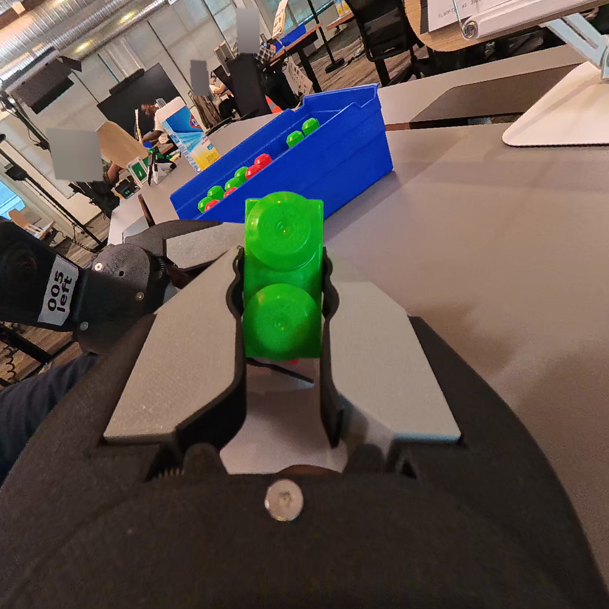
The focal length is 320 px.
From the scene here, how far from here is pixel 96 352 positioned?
193mm

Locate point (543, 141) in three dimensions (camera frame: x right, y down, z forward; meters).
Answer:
(0.219, -0.153, 0.301)

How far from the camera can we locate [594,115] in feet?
0.954

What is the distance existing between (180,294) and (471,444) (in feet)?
0.278

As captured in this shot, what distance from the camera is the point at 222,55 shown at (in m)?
3.419

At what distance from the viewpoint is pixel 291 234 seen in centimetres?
10.5

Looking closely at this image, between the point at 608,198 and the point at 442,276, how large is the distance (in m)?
0.120

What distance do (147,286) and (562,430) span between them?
0.234m

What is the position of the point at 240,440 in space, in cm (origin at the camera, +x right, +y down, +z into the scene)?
(-5.0, 10.0, 24.6)

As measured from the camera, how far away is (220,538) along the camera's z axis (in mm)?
48

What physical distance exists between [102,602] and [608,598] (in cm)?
6.7

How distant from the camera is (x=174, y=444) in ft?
0.207

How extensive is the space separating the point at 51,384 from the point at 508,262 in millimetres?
410

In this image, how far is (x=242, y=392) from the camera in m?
0.077

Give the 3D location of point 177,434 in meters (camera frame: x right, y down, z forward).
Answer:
(-0.025, 0.025, 0.063)

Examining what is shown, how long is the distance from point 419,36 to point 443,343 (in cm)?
34.3

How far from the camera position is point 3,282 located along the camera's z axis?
13.7 centimetres

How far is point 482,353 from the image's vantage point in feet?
0.672
